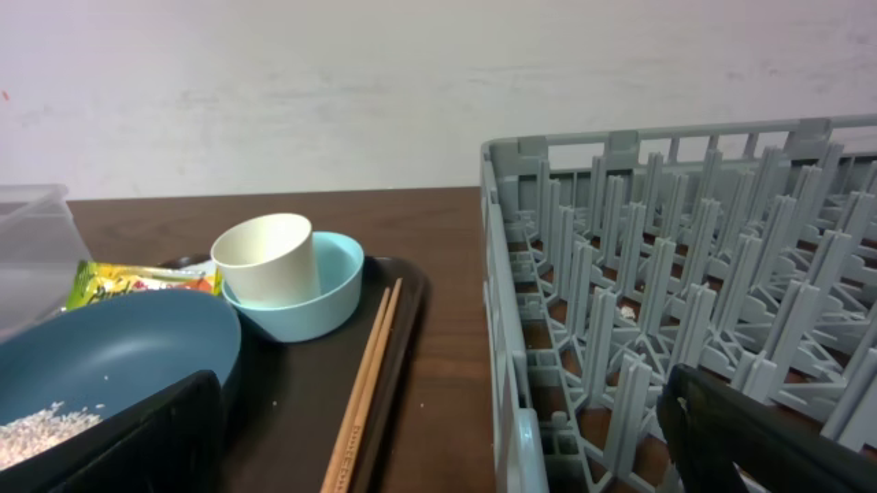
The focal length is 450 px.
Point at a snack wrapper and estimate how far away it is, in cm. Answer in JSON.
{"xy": [104, 281], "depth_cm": 38.0}
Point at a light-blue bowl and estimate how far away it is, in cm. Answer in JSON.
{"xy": [306, 321], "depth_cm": 34.7}
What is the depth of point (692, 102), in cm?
53.7
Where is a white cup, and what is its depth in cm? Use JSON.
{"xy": [261, 248], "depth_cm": 36.1}
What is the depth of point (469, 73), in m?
0.549
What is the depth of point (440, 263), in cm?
45.3
